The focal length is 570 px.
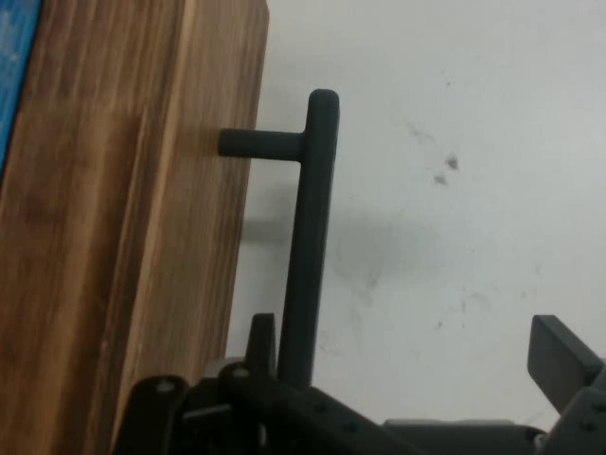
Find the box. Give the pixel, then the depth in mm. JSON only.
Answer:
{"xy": [114, 219], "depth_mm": 198}

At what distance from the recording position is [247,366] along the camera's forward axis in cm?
13.1

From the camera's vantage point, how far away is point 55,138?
0.21m

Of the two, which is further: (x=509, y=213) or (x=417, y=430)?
(x=509, y=213)

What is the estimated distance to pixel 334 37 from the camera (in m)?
0.37

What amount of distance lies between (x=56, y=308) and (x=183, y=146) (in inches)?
2.98

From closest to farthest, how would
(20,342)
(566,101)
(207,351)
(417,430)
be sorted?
(417,430) → (20,342) → (207,351) → (566,101)

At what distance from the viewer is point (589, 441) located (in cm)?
10.0

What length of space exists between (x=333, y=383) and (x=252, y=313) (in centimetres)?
6.1

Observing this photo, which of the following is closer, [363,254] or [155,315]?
[155,315]

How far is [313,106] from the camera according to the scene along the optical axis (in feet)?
0.91

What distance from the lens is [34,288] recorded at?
196 mm

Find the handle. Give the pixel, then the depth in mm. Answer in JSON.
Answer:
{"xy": [307, 237], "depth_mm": 265}

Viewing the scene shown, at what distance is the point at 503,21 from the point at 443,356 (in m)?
0.21

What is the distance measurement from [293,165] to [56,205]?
0.567 feet

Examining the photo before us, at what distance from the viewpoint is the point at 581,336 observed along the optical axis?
1.004 feet

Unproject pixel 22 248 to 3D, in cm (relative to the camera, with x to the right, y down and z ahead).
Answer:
(-9.7, 0.8, 20.0)

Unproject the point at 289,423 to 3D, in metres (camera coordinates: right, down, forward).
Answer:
(-0.003, 0.037, 0.110)

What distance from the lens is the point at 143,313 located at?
7.93 inches
